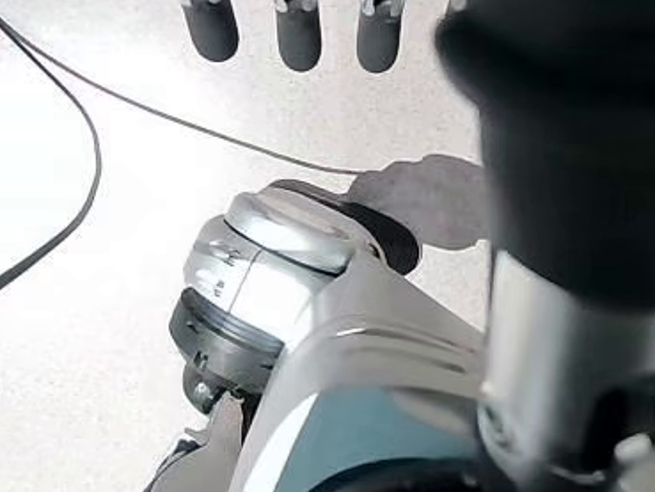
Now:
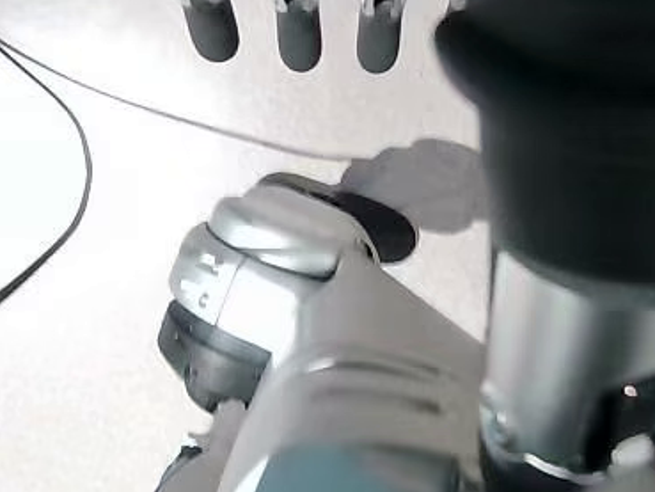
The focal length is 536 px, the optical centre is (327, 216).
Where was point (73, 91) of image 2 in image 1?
[88, 91]
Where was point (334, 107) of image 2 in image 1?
[345, 119]
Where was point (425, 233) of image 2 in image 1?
[429, 248]
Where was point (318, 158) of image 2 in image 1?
[326, 170]
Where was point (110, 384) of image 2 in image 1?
[108, 379]
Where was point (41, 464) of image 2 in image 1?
[34, 456]
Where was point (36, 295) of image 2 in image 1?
[42, 287]
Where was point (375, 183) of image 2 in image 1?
[381, 196]
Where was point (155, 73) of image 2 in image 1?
[173, 76]
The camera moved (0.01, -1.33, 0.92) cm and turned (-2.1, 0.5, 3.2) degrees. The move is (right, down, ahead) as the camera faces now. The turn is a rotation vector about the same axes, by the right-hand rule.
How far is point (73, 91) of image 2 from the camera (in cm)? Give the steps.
Match in image 1: (88, 91)
Lens distortion: small
Corrected for the turn = (88, 91) rotated by (2.1, -0.5, -3.2) degrees = (73, 83)
Parallax in y = 83 - 91 = -8 px, too small to triangulate
Estimated depth ≈ 59.6 cm
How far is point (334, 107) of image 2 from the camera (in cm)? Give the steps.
Match in image 1: (345, 119)
Lens distortion: small
Corrected for the turn = (345, 119) rotated by (2.1, -0.5, -3.2) degrees = (334, 98)
Parallax in y = 98 - 107 = -9 px, too small to triangulate
Estimated depth ≈ 61.5 cm
